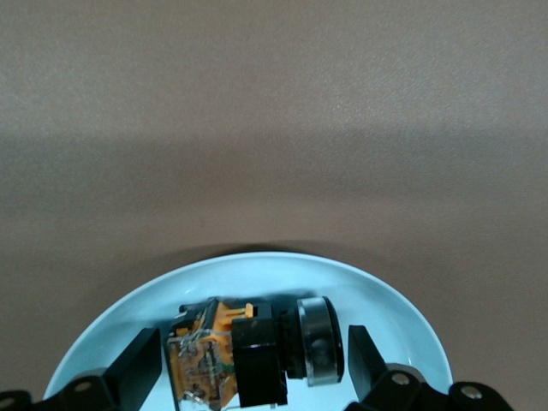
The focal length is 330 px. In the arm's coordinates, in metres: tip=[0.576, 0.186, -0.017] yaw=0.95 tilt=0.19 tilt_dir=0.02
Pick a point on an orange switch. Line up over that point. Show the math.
Orange switch: at (224, 360)
Spot straight below the gripper: (255, 334)
Error right in the picture ≈ -0.013 m
Error up in the picture ≈ 0.014 m (as if seen from straight overhead; perspective puts the point's pixel below the landing spot)
Picture right, in the arm's axes = (cos(yaw), sin(yaw)) = (cos(0.95), sin(0.95)) = (0.582, 0.813)
Picture up, in the arm's axes = (-sin(yaw), cos(yaw)) = (-0.813, 0.582)
Move = error right · picture right + error up · picture up = -0.013 · (0.582, 0.813) + 0.014 · (-0.813, 0.582) = (-0.019, -0.002) m
Goal = tip + move = (0.576, 0.186) + (-0.019, -0.002) = (0.557, 0.184) m
Length of the move = √((-0.019)² + (-0.002)²) = 0.019 m
Lined up already (within 0.02 m)? 0.019 < 0.02, so yes
